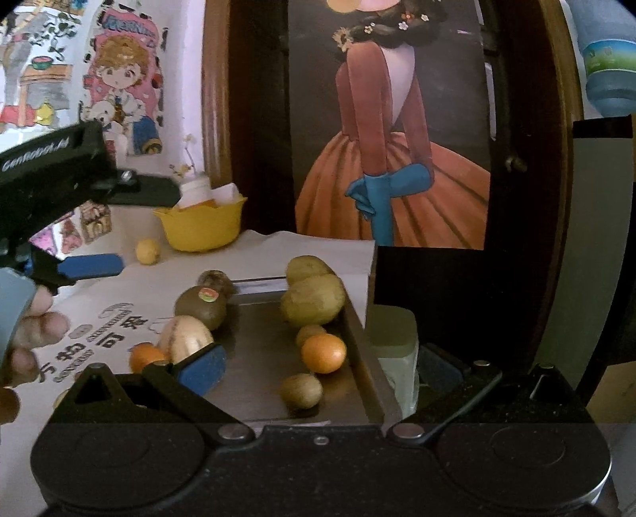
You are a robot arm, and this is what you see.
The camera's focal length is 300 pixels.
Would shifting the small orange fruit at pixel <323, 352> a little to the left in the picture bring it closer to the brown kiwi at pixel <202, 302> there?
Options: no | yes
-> yes
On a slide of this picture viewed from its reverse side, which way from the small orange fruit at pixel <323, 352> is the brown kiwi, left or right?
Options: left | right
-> right
